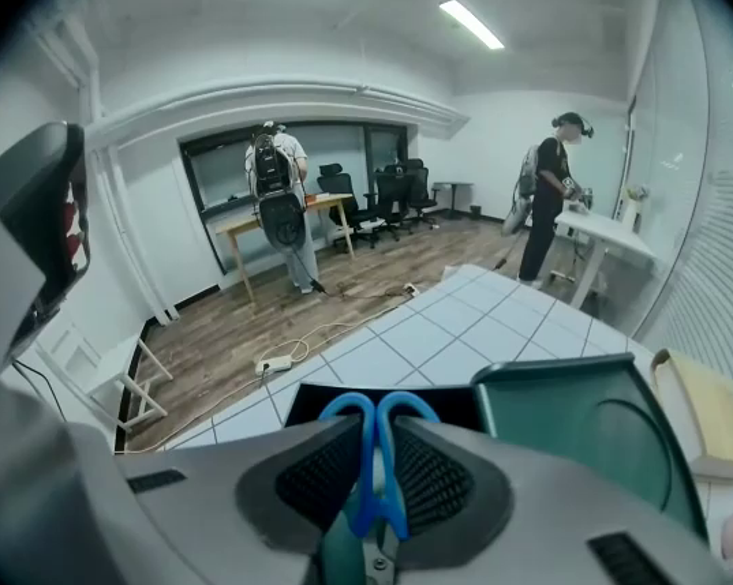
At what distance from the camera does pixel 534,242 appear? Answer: The z-distance from the camera to pixel 534,242 is 144 centimeters.
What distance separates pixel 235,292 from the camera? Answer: Looking through the camera, pixel 235,292 is about 234 centimeters away.
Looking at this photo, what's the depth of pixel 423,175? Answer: The camera depth at pixel 423,175 is 338 centimeters.
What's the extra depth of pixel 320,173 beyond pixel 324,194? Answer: The depth offset of pixel 320,173 relative to pixel 324,194 is 49 centimeters.
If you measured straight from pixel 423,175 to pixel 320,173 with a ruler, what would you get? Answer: Taking depth into account, pixel 423,175 and pixel 320,173 are 180 centimeters apart.
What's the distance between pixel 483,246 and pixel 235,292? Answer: The Euclidean distance from pixel 483,246 to pixel 235,292 measures 332 centimeters.
